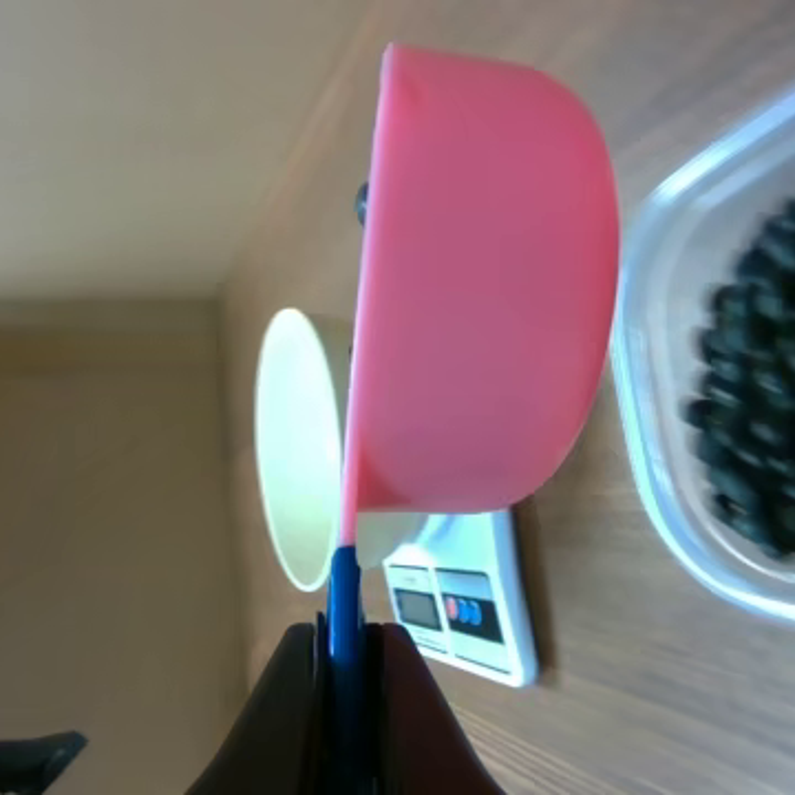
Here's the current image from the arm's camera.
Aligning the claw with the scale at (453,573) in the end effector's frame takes 0.058 metres to the right and 0.196 metres down.
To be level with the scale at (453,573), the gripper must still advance 0.265 metres.
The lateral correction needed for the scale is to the right.
